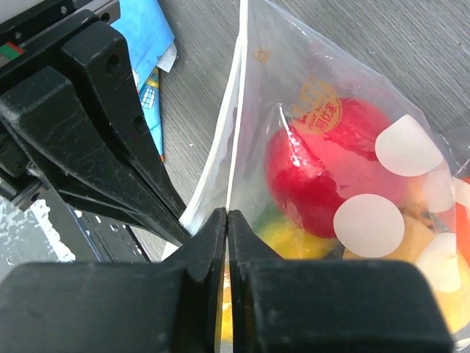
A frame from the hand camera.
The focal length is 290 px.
If you push the red fruit at (316, 170) sideways from its right side, as seen from the camera, does it move toward the gripper or away from the gripper?
(A) toward the gripper (B) away from the gripper
A
Between saying the bag at (336, 172) is on the photo's right and saying it is on the photo's left, which is accurate, the second or the first?
(A) the second (B) the first
B
Moving sideways at a steady speed, the bag at (336, 172) would exit the picture slowest by heading which way, right or left?
(A) left (B) right
A
Which edge of the photo, right or left, is the red fruit at (316, 170) farther from?
(A) right (B) left
B
